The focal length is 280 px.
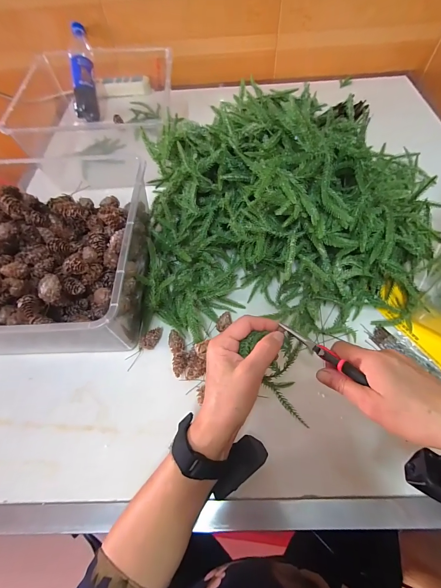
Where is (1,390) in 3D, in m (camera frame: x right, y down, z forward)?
(-0.327, 0.144, 0.412)

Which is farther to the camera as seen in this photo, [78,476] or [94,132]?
[94,132]

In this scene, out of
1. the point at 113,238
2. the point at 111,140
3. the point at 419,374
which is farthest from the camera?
the point at 111,140

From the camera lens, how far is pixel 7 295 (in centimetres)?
36.5

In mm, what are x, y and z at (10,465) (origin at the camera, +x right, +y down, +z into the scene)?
(-271, 221, 356)

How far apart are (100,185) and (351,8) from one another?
804mm

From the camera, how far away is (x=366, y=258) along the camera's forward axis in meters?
0.425

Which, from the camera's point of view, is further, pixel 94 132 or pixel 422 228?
pixel 94 132

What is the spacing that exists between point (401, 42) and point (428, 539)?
4.265ft

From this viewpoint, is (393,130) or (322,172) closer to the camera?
(322,172)

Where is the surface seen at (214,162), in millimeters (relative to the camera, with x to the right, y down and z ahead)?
(-10, -202, 422)

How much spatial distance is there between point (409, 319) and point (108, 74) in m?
1.002

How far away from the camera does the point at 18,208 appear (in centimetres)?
41.3

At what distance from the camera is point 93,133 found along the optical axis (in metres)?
0.703

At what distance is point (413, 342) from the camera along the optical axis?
40.3 centimetres

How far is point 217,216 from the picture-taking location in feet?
1.518

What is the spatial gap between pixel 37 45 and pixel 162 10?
1.719ft

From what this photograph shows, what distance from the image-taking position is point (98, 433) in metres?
0.367

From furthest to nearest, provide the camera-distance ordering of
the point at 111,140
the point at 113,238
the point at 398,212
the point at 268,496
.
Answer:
the point at 111,140 > the point at 398,212 > the point at 113,238 > the point at 268,496

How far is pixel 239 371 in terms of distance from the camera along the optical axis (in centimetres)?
26.2

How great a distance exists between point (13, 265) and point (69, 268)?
0.079 m

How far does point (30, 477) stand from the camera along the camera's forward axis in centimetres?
34.6

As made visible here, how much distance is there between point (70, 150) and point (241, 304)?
0.592 m
